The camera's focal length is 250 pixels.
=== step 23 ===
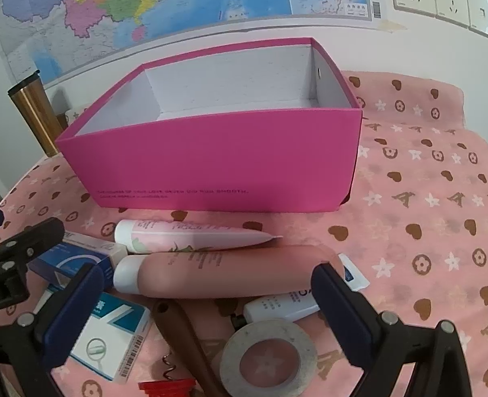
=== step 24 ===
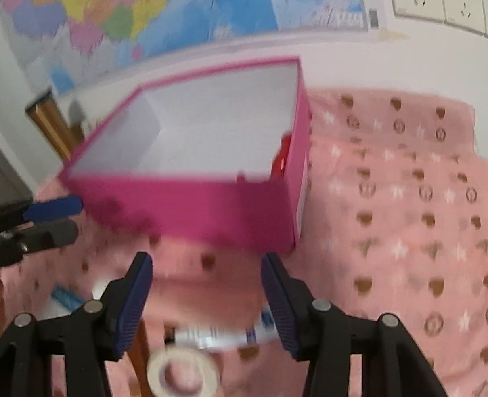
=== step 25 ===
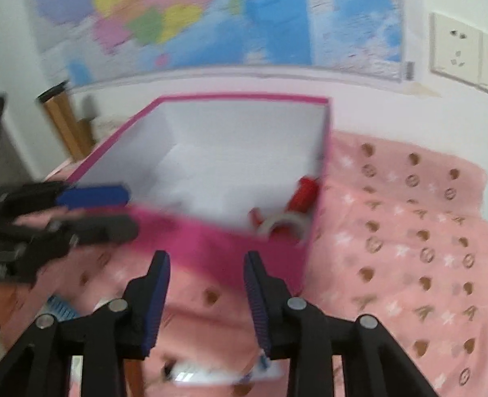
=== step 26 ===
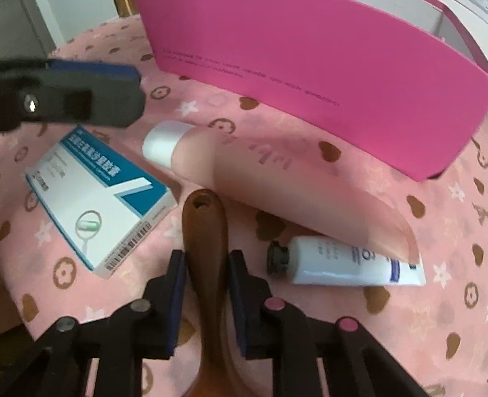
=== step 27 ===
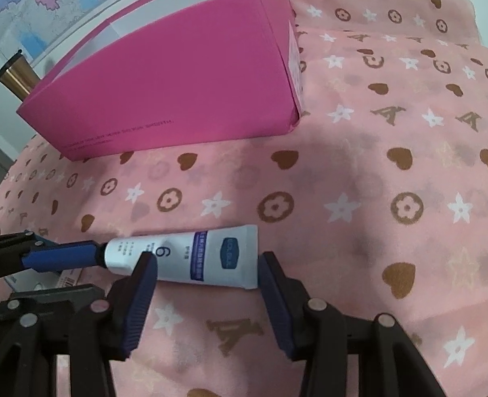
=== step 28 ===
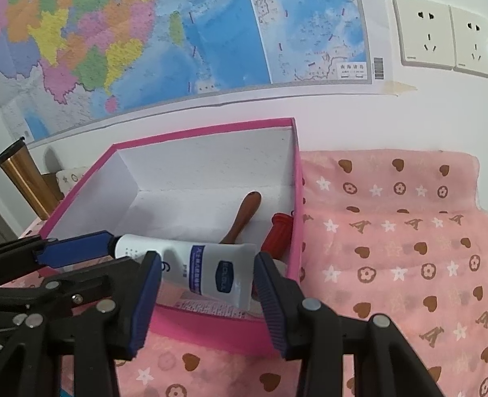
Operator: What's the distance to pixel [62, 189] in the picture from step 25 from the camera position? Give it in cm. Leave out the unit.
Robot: 15.4
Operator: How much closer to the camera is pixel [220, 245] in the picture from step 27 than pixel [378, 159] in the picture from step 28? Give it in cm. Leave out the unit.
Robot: 17.0
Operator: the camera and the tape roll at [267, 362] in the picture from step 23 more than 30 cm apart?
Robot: no
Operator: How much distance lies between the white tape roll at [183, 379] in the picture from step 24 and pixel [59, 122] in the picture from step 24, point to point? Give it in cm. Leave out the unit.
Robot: 58.3
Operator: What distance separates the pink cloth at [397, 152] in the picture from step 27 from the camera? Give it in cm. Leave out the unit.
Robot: 13.6
